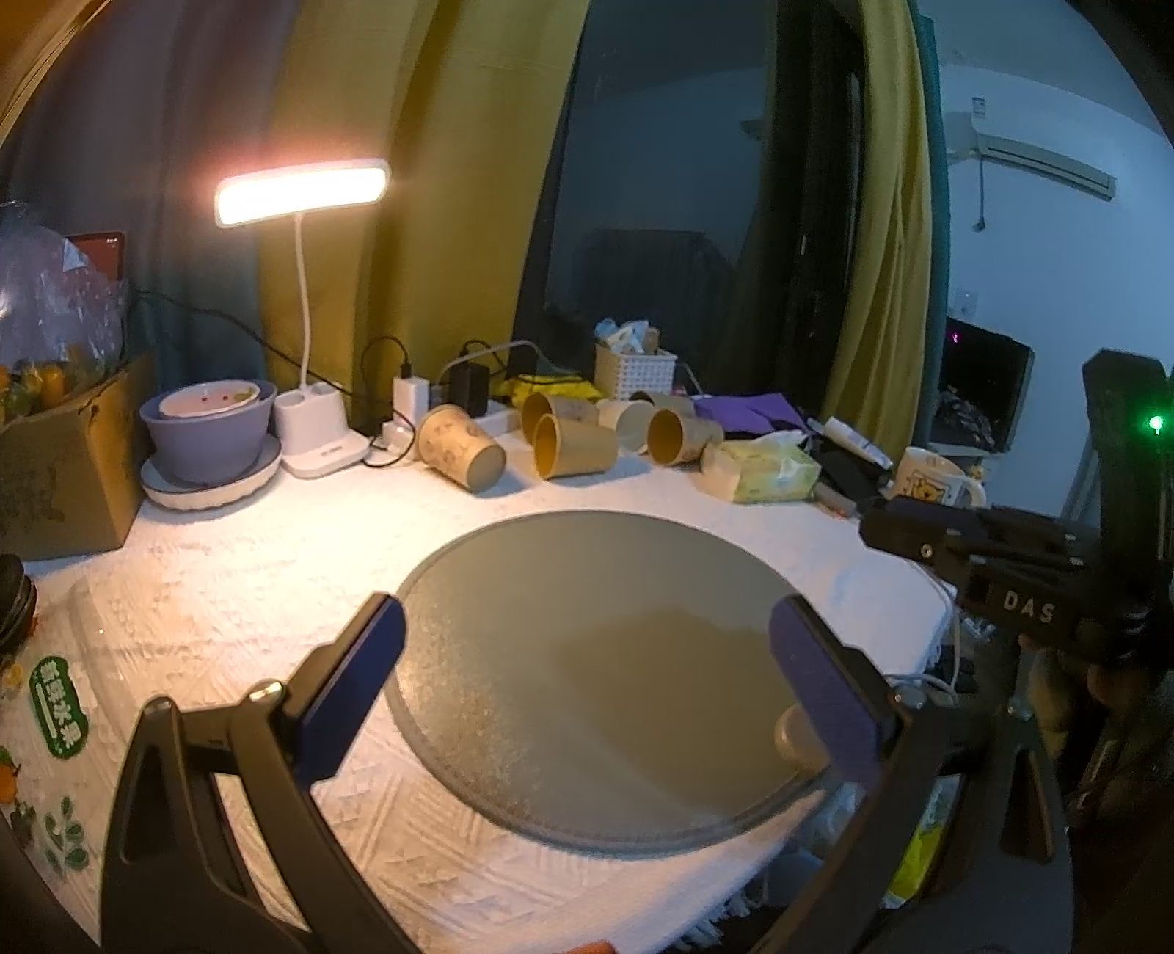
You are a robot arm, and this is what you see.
Any idea how wide the brown paper cup at x=454, y=445 is? Answer in centimetres.
Answer: Side to side, the width of the brown paper cup at x=454, y=445 is about 6 centimetres.
What's the range from the camera to the white mug? Answer in centimetres.
Answer: Seen from the camera, the white mug lies at a depth of 45 centimetres.
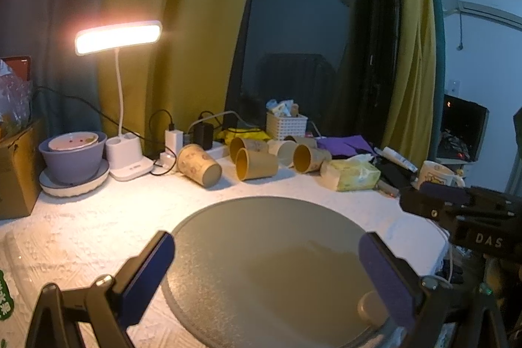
What's the range from the camera to the white mug at x=434, y=173? Answer in centimetres.
Answer: Seen from the camera, the white mug at x=434, y=173 lies at a depth of 46 centimetres.
